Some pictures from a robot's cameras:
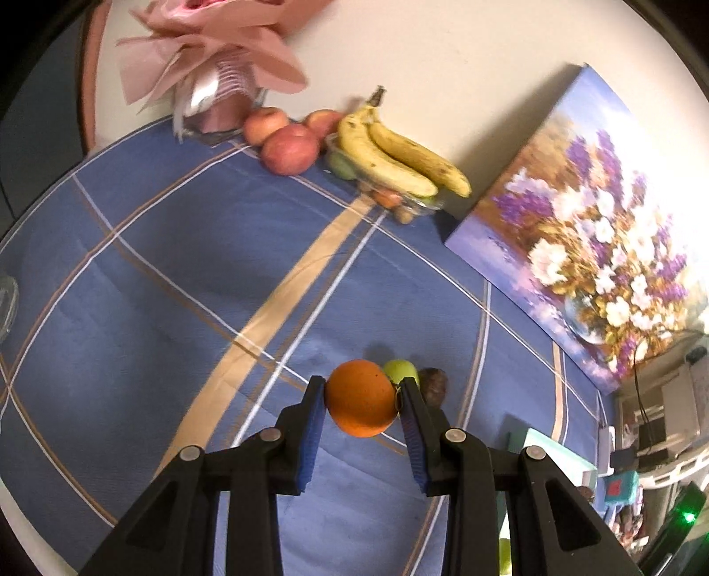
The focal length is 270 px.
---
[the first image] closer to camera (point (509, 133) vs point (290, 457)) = point (290, 457)
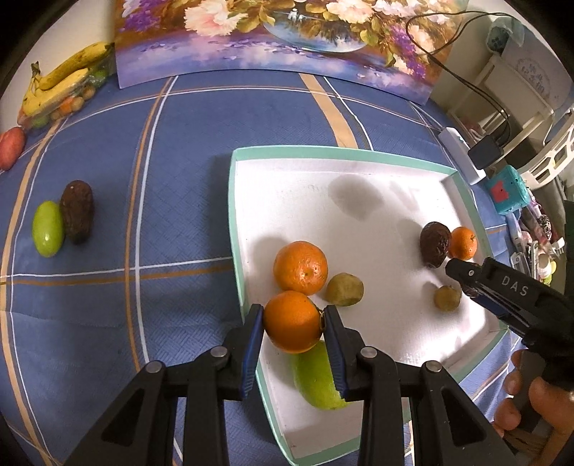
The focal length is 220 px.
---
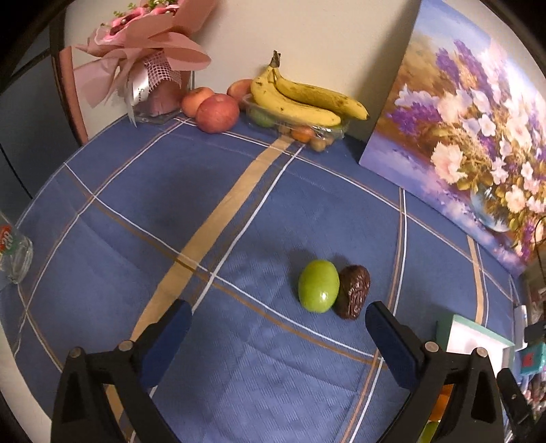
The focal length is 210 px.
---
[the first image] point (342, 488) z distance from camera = 19.3 centimeters
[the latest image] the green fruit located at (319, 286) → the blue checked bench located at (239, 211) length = 13.0 centimeters
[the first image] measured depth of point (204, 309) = 21.5 centimeters
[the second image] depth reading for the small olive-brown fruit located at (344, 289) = 14.3 centimeters
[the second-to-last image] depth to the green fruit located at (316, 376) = 11.3 centimeters
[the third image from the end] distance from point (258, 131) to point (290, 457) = 40.4 centimeters
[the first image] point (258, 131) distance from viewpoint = 30.9 centimeters
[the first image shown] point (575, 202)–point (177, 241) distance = 51.7 centimeters
